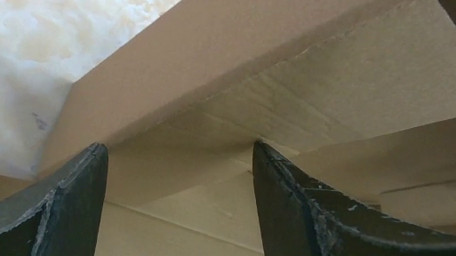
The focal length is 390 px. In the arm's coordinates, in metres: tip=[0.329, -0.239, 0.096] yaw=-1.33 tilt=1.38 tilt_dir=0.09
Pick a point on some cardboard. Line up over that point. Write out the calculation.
Cardboard: pixel (309, 56)
Going straight down, the gripper lands at: (178, 153)
Offset right in the image ≈ -0.007 m, ignoring height (the point only appears right of the landing spot because of the viewpoint)
Offset up in the image ≈ 0.008 m
Image right, in the arm's axes = (cos(yaw), sin(yaw)) = (cos(-1.33), sin(-1.33)) = (0.238, -0.971)
Image up, in the arm's axes = (-sin(yaw), cos(yaw)) = (0.971, 0.238)
Move = offset right × image right + offset up × image up = -0.007 × (0.238, -0.971) + 0.008 × (0.971, 0.238) = (0.006, 0.009) m
Goal = tip + move = (0.329, -0.239) + (0.006, 0.009) = (0.335, -0.230) m
Distance to move = √(0.006² + 0.009²) = 0.011 m
Lined up to begin with (within 0.02 m)? 0.011 < 0.02, so yes
